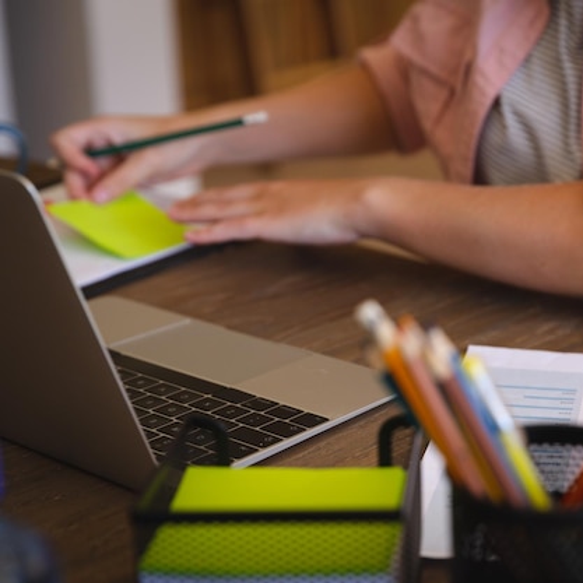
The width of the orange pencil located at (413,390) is 0.7 centimetres.
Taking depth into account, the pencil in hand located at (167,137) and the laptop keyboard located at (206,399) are 45.0 centimetres apart.
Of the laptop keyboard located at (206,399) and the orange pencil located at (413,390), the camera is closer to the orange pencil.
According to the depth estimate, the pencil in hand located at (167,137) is 142.4 centimetres from the camera.
